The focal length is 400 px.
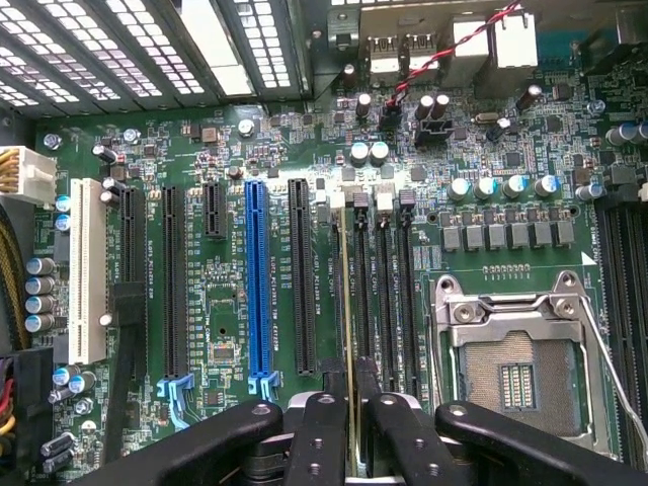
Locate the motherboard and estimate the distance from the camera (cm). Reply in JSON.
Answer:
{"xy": [222, 325], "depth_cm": 19.1}

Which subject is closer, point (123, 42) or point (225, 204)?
point (123, 42)

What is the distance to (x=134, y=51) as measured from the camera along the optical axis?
0.154m

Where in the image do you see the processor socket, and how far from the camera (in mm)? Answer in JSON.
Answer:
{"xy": [517, 374], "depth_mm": 181}

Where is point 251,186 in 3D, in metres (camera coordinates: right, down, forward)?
(-0.033, -0.029, 0.187)

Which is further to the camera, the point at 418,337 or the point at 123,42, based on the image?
the point at 418,337

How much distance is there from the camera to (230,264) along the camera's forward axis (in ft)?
0.636

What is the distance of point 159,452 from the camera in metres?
0.081

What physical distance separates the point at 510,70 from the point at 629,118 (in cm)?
7.3

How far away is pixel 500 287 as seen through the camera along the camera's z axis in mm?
186

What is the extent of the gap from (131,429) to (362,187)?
16.1 centimetres

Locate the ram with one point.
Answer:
(346, 304)

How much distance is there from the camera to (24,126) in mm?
203

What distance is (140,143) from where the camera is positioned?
0.202m

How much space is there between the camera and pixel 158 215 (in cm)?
19.8

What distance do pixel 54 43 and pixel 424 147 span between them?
0.523 ft

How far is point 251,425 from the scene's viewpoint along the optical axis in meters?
0.093

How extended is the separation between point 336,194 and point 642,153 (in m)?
0.150

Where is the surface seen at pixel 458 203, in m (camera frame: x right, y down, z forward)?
(0.065, -0.022, 0.191)

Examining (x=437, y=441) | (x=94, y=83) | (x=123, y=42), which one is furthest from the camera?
(x=94, y=83)
